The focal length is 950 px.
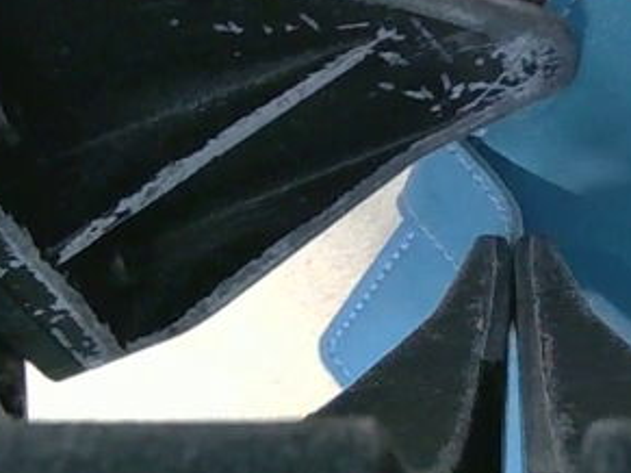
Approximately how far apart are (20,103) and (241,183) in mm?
32

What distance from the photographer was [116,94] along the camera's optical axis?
121mm

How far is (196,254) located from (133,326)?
0.041 feet

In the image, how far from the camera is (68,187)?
0.123 m

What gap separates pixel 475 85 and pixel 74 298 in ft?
0.198

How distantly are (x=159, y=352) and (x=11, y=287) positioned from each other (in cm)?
16.2

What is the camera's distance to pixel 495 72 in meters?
0.135

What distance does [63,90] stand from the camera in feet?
0.390

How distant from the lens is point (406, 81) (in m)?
0.132

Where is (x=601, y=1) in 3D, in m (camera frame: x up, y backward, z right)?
(0.036, -0.137, 0.043)

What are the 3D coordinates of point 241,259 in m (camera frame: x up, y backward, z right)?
(-0.003, -0.139, -0.010)

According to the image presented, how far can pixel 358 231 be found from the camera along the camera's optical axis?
0.210 metres

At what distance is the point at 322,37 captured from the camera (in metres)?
0.122

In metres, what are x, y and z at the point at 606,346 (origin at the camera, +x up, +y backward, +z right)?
(-0.011, -0.095, 0.030)

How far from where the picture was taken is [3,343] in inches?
5.15

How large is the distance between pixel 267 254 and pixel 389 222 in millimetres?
68

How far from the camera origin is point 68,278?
124 mm
